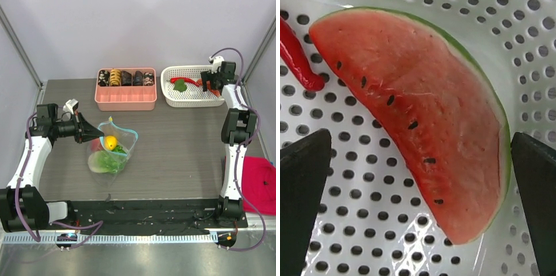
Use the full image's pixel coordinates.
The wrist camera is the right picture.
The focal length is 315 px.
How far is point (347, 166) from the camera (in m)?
0.18
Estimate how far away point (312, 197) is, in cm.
12.6
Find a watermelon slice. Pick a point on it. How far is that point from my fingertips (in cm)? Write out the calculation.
Where the fingertips would meet: pixel (419, 141), depth ≈ 14.9 cm
Watermelon slice: pixel (408, 104), depth ≈ 16.4 cm
Ahead = object depth − fingertip depth = 16.4 − 14.9 = 1.5 cm
Right of the fingertips ≈ -0.6 cm
Down from the fingertips ≈ -1.8 cm
Straight-line distance = √(ahead² + right² + down²) = √(1.5² + (-0.6)² + (-1.8)²) = 2.4 cm
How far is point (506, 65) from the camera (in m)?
0.19
